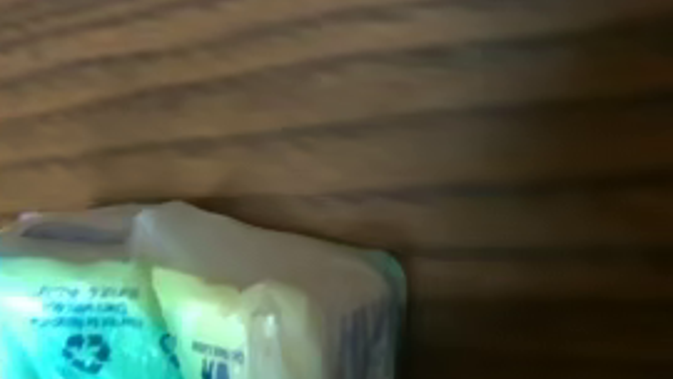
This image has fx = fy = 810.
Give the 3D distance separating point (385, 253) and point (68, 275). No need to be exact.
4 cm
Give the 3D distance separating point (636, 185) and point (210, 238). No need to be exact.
5 cm
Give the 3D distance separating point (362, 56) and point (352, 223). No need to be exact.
2 cm
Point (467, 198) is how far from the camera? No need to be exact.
9 cm
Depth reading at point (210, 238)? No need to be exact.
10 cm
